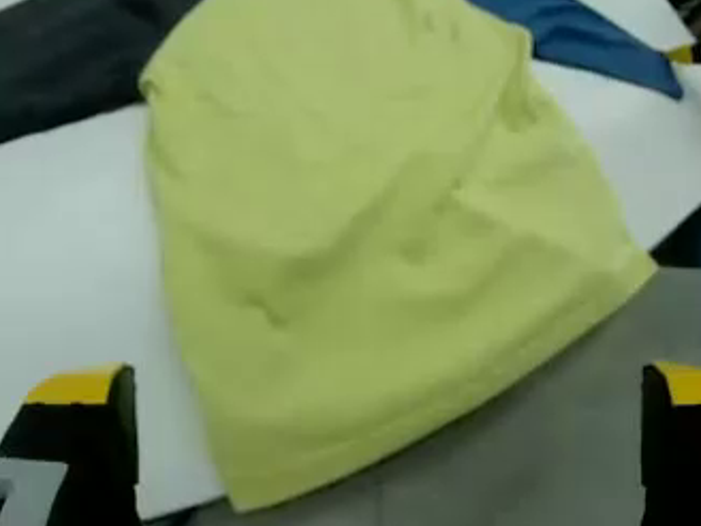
Of the spot at pixel (479,296) and the spot at pixel (244,242), the one with the larger depth is the spot at pixel (479,296).
Measured point to point, the spot at pixel (201,13) and the spot at pixel (479,296) are 27 centimeters apart.
From the viewpoint, the spot at pixel (479,197) is farther than the spot at pixel (385,349) by approximately 4 centimeters.
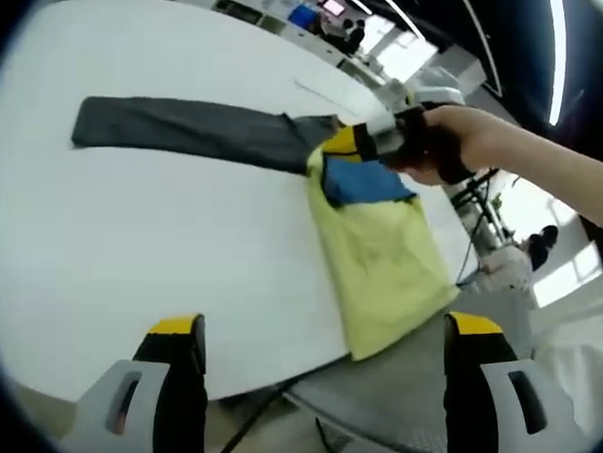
Of the spot at pixel (338,387) and the spot at pixel (201,128), the one with the larger depth is the spot at pixel (201,128).
Measured point to point, the spot at pixel (412,50) and the spot at pixel (326,95) are 592 centimeters apart.
From the viewpoint, the spot at pixel (412,50) is farther than the spot at pixel (326,95) by approximately 338 centimeters.
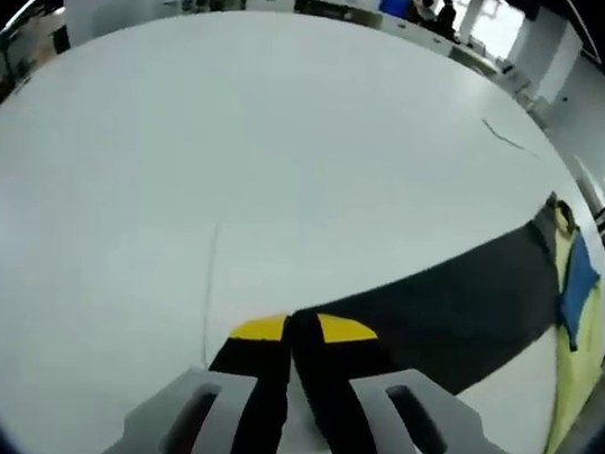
Of the spot at pixel (240,217) and the spot at pixel (126,129), the one with the larger depth is the spot at pixel (126,129).
Measured point to point, the spot at pixel (302,178) and the spot at pixel (240,217) are 6 centimeters apart.
